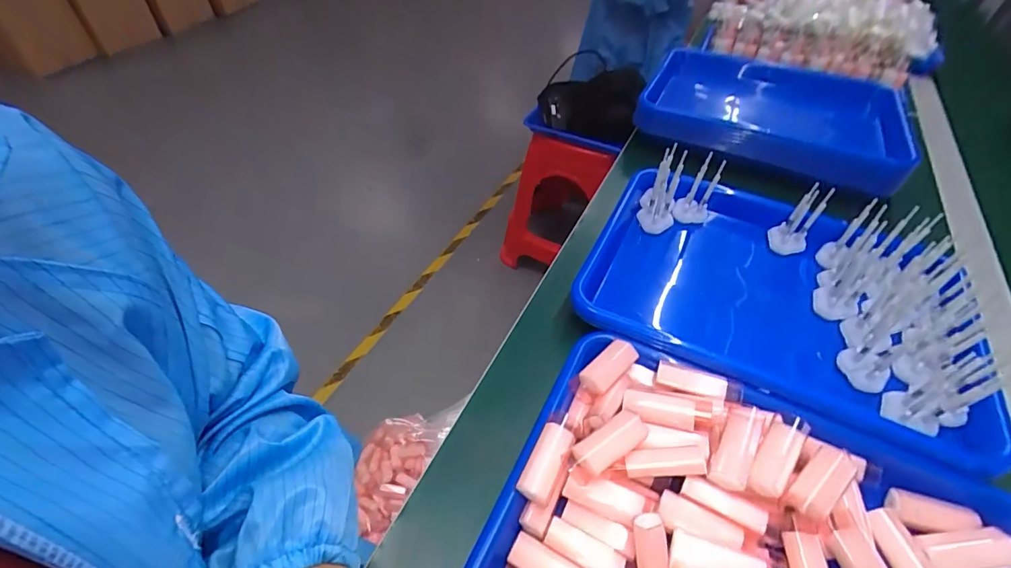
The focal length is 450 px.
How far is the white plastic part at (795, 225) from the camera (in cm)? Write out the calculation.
Edges: (772, 251), (835, 189)
True size ≈ 9.1 cm
Size in the image = √((835 - 772)² + (251 - 189)²) = 88 px
Distance = focal length × true size / size in the image = 450 × 9.1 / 88 = 46.5 cm
